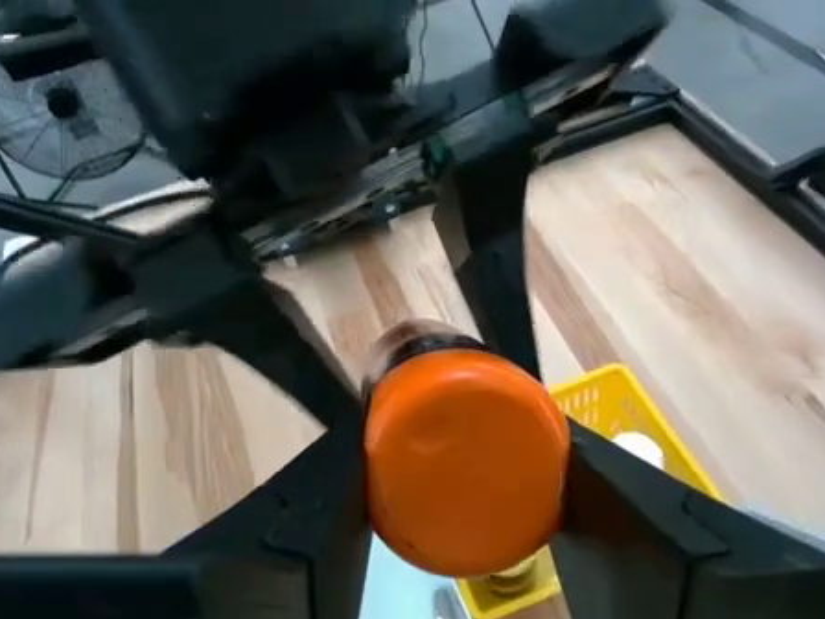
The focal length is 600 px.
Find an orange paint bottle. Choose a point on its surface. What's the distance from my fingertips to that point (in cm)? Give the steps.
Where the fingertips would meet: pixel (460, 437), depth: about 10.9 cm
Orange paint bottle: pixel (468, 459), depth: about 8.6 cm
Ahead = object depth - fingertip depth = 8.6 - 10.9 = -2.3 cm
Right of the fingertips: about -0.1 cm
Down from the fingertips: about -0.1 cm
Total distance = sqrt(ahead^2 + right^2 + down^2) = sqrt((-2.3)^2 + (-0.1)^2 + (-0.1)^2) = 2.3 cm
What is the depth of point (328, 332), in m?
0.522
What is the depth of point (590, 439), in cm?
9.1
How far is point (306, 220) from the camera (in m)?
0.152
